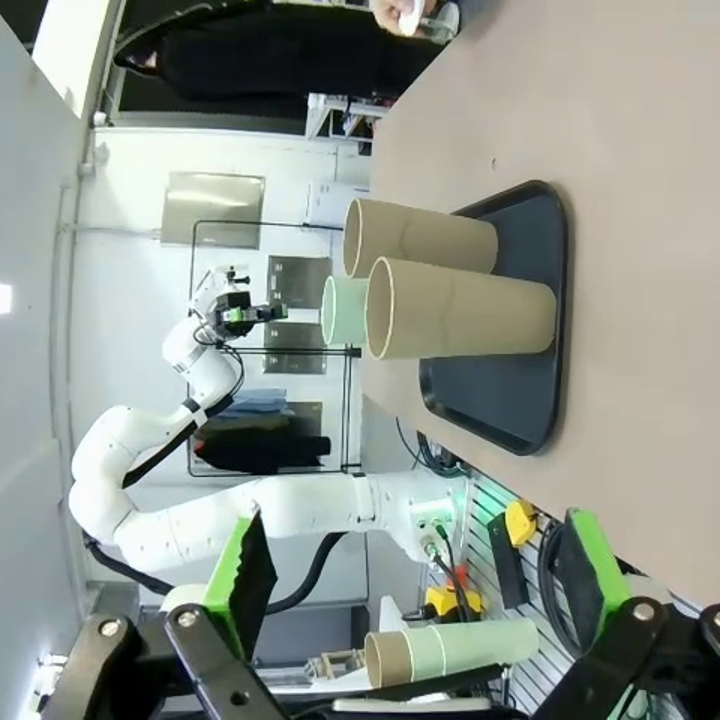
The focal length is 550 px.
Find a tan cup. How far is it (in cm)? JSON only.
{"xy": [378, 228], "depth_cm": 55.0}
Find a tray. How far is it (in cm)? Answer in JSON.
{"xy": [501, 398], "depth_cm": 57.2}
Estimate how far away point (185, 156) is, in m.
4.059
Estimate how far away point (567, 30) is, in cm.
43.5
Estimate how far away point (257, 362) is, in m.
4.264
